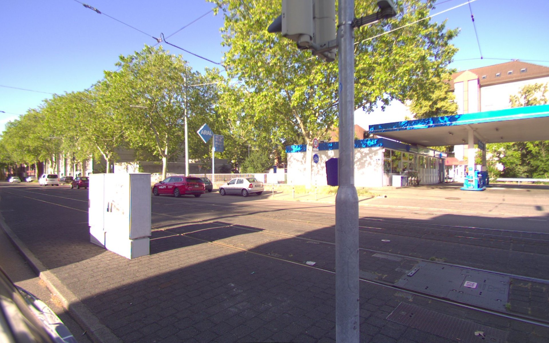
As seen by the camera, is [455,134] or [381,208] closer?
[381,208]

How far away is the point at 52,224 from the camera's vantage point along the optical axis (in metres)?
8.27

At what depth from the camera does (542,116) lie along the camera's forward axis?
1715 cm

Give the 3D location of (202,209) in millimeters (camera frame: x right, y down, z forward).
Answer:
(-2721, 1545, 11502)

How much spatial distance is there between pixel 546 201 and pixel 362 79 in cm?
1793

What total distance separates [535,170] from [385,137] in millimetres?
32645

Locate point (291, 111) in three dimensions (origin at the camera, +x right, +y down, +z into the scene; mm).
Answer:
(1660, -4545, 22679)

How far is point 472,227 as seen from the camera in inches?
278

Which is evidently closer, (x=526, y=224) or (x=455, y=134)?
(x=526, y=224)

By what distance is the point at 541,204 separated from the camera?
13.1 m

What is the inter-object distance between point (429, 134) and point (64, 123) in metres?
45.7

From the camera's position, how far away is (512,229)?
6.92 meters

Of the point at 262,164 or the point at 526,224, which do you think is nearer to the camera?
the point at 526,224

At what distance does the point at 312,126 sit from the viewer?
21.5 meters

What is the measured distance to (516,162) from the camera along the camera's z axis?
39.3 meters

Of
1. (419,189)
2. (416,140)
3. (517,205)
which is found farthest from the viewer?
(416,140)

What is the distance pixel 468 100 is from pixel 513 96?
6113 millimetres

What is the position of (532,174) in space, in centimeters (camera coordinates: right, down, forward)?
(3859, 57, 4201)

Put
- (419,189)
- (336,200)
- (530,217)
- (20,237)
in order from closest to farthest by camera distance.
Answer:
(20,237) < (530,217) < (336,200) < (419,189)

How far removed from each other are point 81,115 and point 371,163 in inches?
1450

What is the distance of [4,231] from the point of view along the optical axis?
7.60 metres

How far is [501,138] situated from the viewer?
89.2 feet

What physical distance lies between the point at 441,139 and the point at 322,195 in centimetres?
1584
